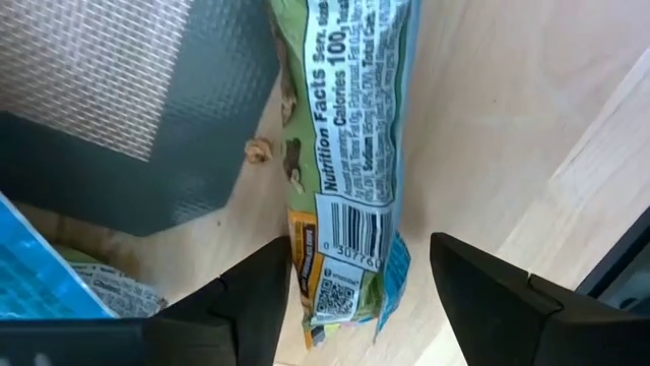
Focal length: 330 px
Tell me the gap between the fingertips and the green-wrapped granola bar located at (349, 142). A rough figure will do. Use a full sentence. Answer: The Euclidean distance from the gripper fingertips to the green-wrapped granola bar located at (349, 142) is 5 centimetres.
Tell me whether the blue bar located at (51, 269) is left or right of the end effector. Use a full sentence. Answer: In the photo, the blue bar located at (51, 269) is found to the left of the gripper.
